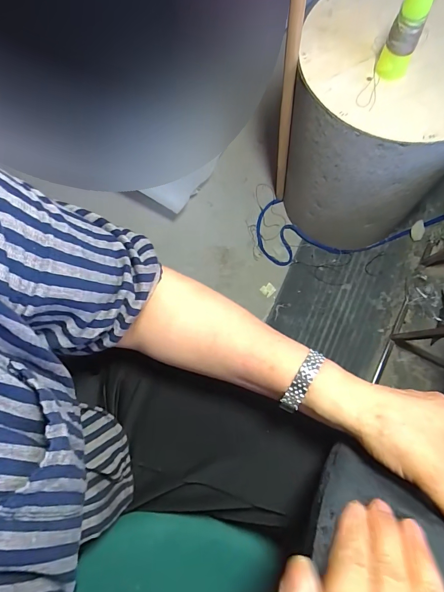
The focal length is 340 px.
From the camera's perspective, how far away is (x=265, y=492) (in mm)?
293

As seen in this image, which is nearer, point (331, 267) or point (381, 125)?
point (381, 125)

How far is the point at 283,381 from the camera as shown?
249mm

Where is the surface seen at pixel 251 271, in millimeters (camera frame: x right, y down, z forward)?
(73, -61, 830)

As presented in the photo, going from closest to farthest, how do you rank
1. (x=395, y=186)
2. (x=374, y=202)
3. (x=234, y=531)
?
(x=234, y=531) → (x=395, y=186) → (x=374, y=202)

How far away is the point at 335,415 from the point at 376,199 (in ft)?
1.39

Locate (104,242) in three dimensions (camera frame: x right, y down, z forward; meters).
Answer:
(-0.083, -0.039, 0.250)

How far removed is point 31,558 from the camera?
0.18 m

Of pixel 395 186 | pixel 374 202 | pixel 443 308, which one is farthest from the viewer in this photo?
pixel 443 308

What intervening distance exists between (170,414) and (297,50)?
452 mm

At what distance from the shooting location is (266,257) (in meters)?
0.83

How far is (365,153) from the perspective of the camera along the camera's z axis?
427 millimetres

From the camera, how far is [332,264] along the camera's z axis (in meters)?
0.78

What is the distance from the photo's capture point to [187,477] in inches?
12.85

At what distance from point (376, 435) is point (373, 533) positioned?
5.2cm

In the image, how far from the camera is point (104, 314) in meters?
0.25

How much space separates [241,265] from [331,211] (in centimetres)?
28.2

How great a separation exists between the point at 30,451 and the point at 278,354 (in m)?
0.16

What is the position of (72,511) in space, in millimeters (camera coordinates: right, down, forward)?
(-85, 123, 215)

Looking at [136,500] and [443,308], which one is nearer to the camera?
[136,500]

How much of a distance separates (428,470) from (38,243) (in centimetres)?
25.2

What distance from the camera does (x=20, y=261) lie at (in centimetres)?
17.8

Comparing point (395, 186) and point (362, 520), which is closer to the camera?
point (362, 520)
